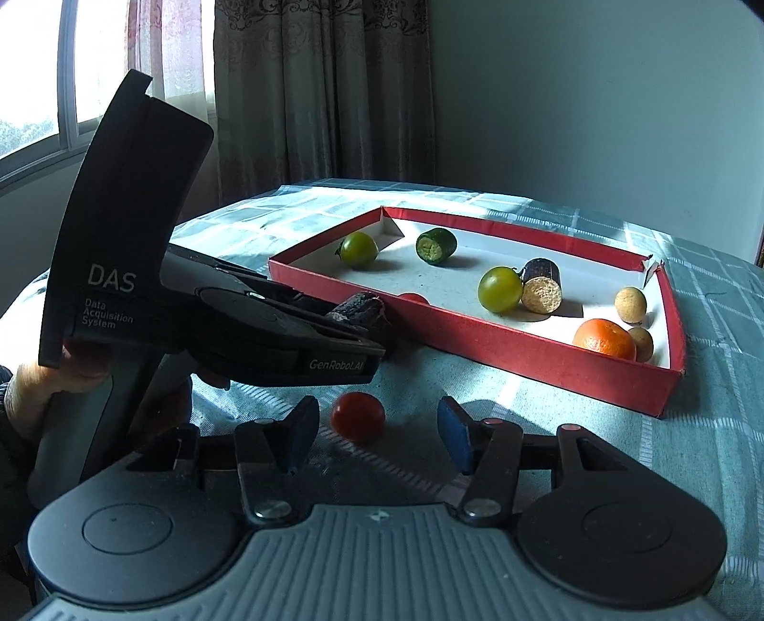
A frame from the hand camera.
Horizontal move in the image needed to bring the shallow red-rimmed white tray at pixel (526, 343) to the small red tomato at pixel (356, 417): left.
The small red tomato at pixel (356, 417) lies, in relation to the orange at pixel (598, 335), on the left side of it in the image.
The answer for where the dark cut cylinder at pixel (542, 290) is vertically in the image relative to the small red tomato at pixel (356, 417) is up.
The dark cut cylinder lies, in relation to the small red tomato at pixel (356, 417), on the right side of it in the image.
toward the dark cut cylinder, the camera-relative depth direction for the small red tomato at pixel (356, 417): farther
